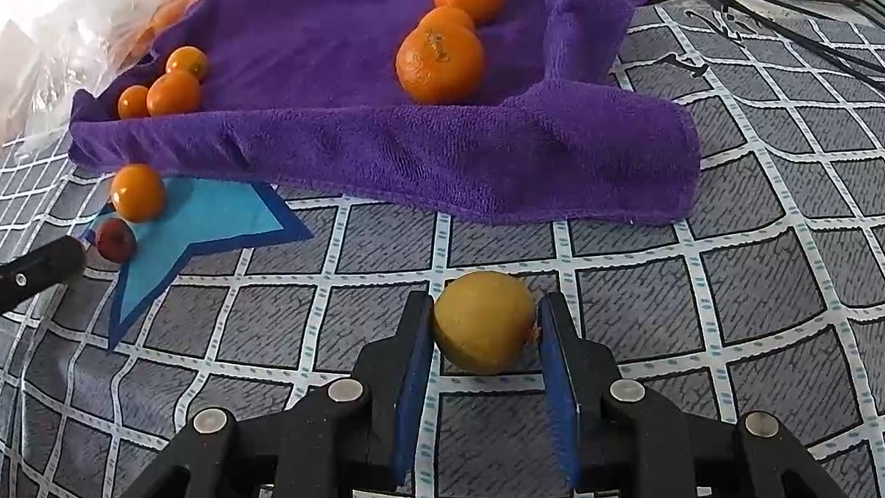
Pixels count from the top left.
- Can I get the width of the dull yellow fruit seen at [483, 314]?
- Close to 2.5 cm.
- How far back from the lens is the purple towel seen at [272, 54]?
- Its depth is about 28.6 cm.
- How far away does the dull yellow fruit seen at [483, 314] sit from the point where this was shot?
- Estimated at 10.7 cm.
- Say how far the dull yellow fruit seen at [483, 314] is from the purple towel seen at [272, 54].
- About 26.7 cm.
